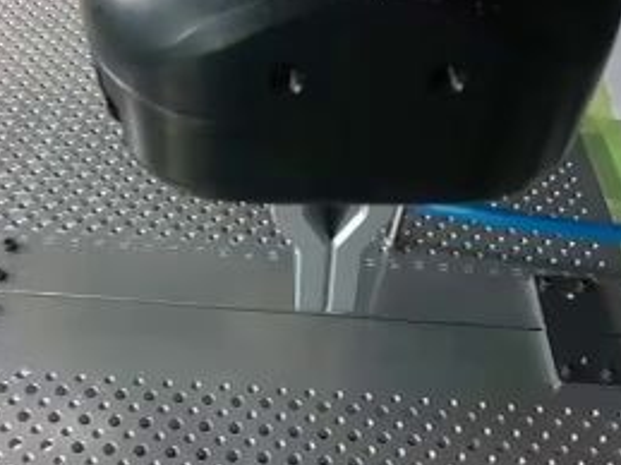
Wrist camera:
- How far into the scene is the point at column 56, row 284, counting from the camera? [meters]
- It's roughly 0.545 m from the lens.
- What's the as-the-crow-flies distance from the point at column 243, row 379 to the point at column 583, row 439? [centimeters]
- Just about 23.7 cm.
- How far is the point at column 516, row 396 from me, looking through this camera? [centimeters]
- Maybe 52.3 cm.
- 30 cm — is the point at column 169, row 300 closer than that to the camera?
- no
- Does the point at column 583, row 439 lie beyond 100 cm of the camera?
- no
